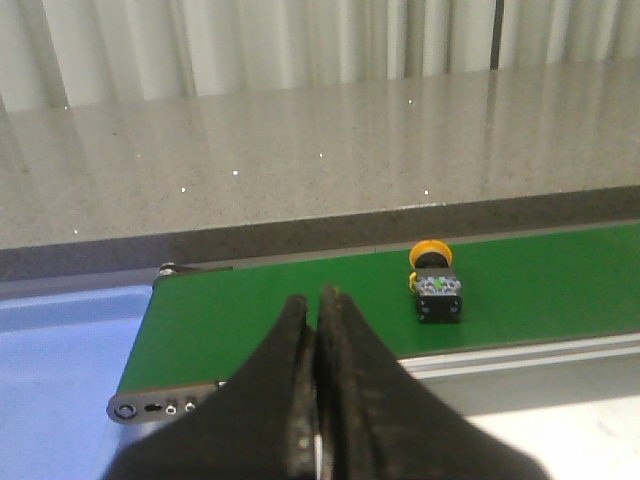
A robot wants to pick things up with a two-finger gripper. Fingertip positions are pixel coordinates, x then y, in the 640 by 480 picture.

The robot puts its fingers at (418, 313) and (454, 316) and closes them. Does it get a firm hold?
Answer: No

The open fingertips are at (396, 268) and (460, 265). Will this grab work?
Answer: No

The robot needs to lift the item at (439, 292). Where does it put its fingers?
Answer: [[399, 302], [471, 301]]

